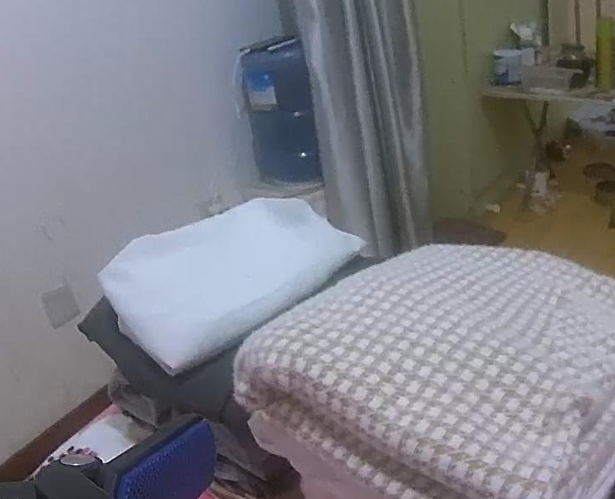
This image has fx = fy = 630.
is point x=416, y=216 more distant from the lens than point x=504, y=299
[A] No [B] Yes
Answer: B
is point x=206, y=315 more distant from the lens than point x=47, y=426
[A] No [B] Yes
Answer: A
is point x=525, y=213 more distant from the lens than point x=438, y=346
[A] No [B] Yes
Answer: B
From this vantage point, how far off is point x=326, y=377?
[A] 373 mm [B] 184 mm
Answer: A
Point x=326, y=377 is how far from point x=438, y=346?
[A] 74 mm [B] 45 mm [C] 27 mm [D] 16 mm
Answer: A
